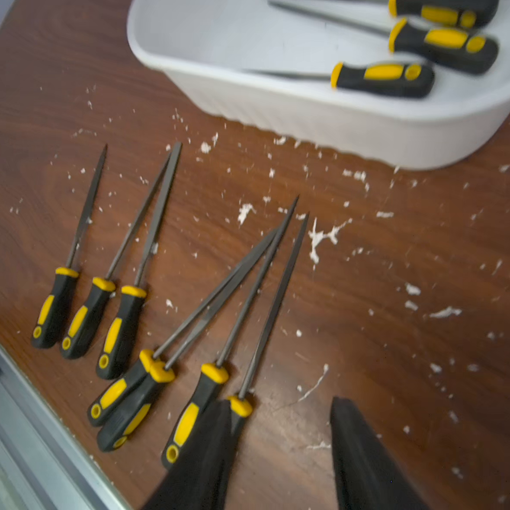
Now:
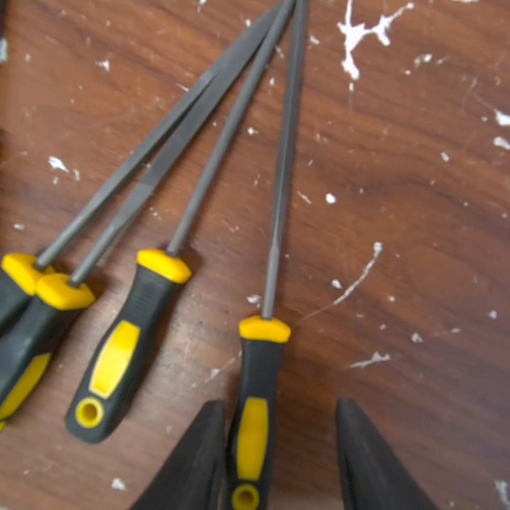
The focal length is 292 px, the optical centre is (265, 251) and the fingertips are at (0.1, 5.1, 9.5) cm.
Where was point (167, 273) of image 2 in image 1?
[214, 378]
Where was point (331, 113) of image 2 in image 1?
[302, 282]
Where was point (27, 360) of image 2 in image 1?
[140, 406]
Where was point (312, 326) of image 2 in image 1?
[284, 415]
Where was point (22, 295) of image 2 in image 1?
[144, 371]
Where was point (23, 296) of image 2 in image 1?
[144, 372]
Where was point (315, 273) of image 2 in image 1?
[288, 380]
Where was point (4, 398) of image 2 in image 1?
[128, 423]
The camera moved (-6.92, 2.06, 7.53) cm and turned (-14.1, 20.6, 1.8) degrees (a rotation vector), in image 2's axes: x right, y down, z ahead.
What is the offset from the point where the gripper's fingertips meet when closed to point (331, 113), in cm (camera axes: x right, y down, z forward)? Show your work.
In image 1: (302, 282)
Lens distortion: small
Corrected for the turn = (302, 282) rotated by (14.1, -20.6, -1.8) degrees = (195, 209)
Shift in x = 195 - 331 = -136 px
Pixels from centre = 195 - 265 = -70 px
Depth = (focal length * move right - pixels from centre * move ahead) / shift = (292 * (-6.92) - (-70) * 7.53) / (-136) = (-2020.64 - (-527.1)) / (-136) = -1493.54 / (-136) = 11.0 cm
Right of the camera: about 2.5 cm
Down from the camera: about -4.8 cm
Offset = (right, down, depth) - fingertips = (2.5, -4.8, 11.0) - (0.1, 5.1, 9.5) = (2.4, -9.9, 1.5) cm
Between the fingers? no
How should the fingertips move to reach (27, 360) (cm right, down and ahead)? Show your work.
In image 1: (140, 406)
Lens distortion: small, but non-square pixels can throw off triangulation
Depth: about 9.2 cm
Right of the camera: about -7.6 cm
Down from the camera: about 3.2 cm
Offset = (right, down, depth) - fingertips = (-7.6, 3.2, 9.2) - (0.1, 5.1, 9.5) = (-7.7, -1.9, -0.3) cm
Between the fingers? no
